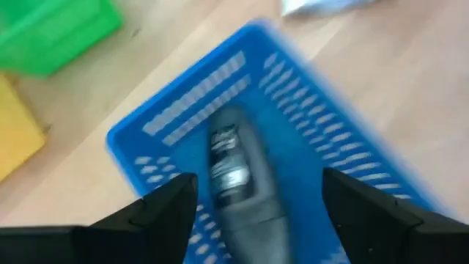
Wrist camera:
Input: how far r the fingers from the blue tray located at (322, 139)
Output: 6.8 cm.
